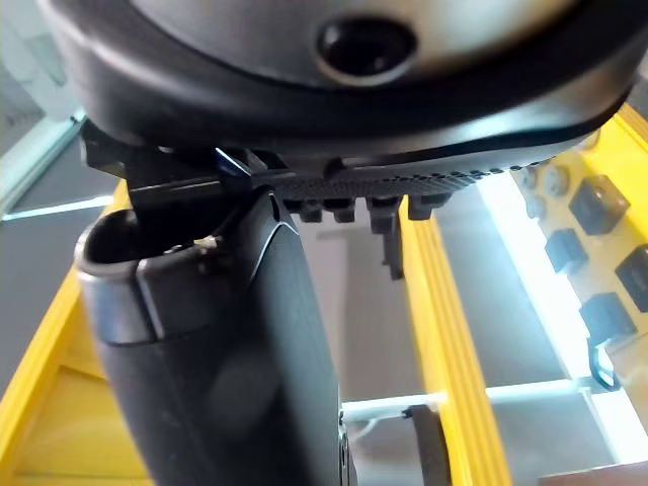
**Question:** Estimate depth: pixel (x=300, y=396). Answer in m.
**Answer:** 0.072 m

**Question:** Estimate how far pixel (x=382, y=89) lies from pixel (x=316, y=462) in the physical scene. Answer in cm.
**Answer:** 8.9 cm

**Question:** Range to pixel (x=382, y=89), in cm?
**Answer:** 5.1 cm

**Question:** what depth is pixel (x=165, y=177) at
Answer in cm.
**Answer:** 6.1 cm

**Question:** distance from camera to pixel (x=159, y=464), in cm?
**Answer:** 6.0 cm

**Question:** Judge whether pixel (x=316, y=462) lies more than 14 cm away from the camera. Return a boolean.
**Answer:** false

